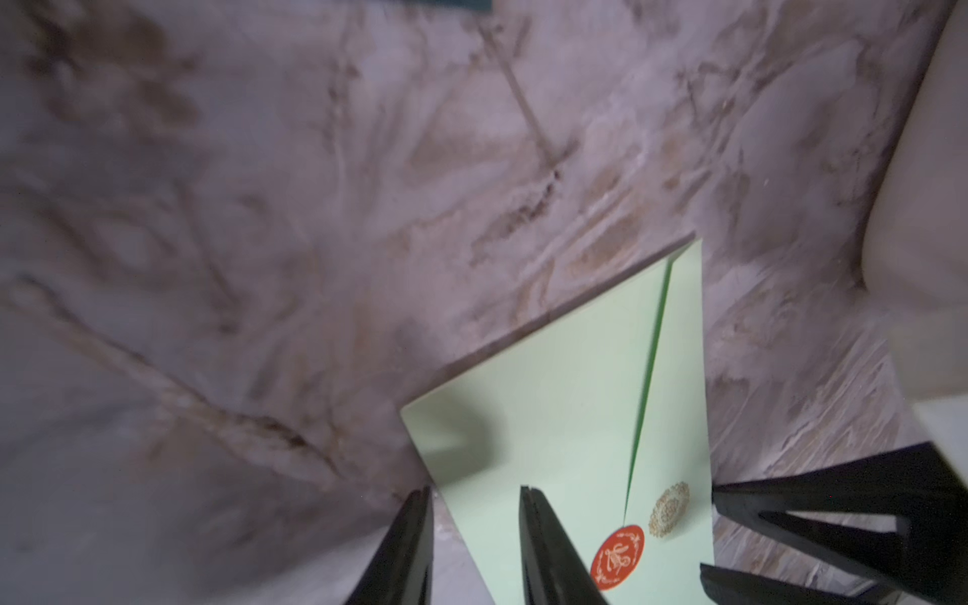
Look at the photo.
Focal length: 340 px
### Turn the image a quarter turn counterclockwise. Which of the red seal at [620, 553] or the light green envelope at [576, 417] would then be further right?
the red seal

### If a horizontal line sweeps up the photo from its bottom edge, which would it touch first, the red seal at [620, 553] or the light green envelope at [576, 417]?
the red seal

